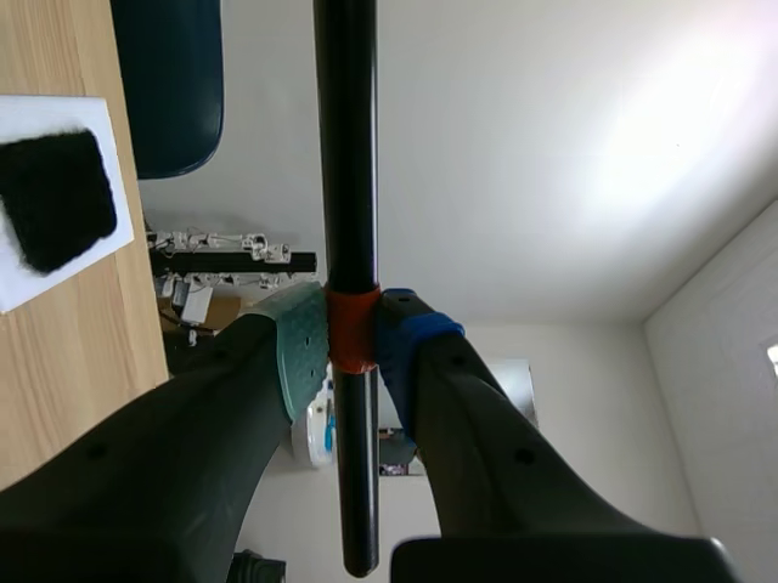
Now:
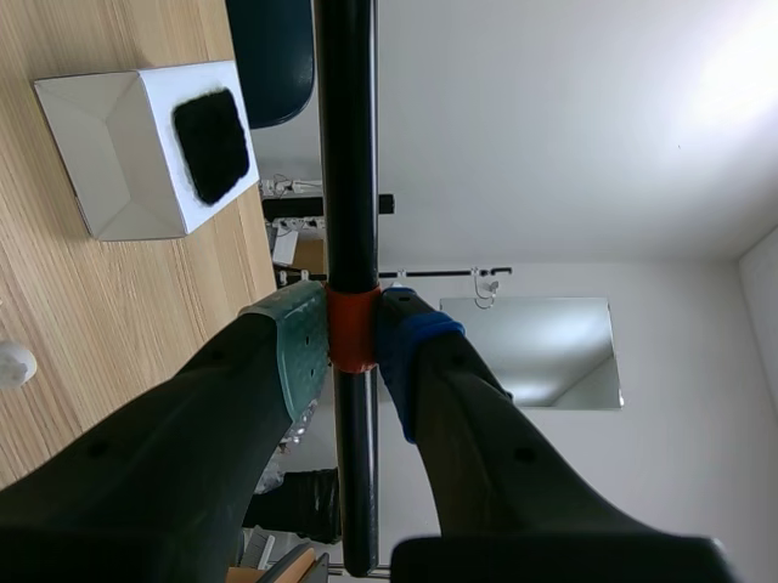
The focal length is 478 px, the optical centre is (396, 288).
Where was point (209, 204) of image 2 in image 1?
[44, 273]
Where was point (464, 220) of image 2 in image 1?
[388, 280]
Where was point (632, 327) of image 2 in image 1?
[551, 388]
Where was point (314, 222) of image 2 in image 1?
[230, 279]
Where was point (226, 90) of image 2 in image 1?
[88, 132]
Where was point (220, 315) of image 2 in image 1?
[79, 400]
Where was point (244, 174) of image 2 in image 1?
[109, 234]
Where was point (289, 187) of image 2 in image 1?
[204, 241]
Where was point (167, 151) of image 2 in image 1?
out of view
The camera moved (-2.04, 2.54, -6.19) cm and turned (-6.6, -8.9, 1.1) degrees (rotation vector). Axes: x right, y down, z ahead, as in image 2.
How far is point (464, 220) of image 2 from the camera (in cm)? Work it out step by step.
Match in image 1: (388, 280)
Lens distortion: small
With the camera's turn undone = (388, 280) rotated by (6.6, 8.9, -1.1) degrees = (462, 224)
Disparity in y = 224 − 220 = 4 px, too small to triangulate
Depth by eye ≈ 235.9 cm
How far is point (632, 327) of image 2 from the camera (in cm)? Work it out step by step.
Match in image 1: (551, 388)
Lens distortion: small
With the camera's turn undone = (551, 388) rotated by (6.6, 8.9, -1.1) degrees = (636, 332)
Disparity in y = 332 − 327 = 5 px, too small to triangulate
Depth by eye ≈ 256.2 cm
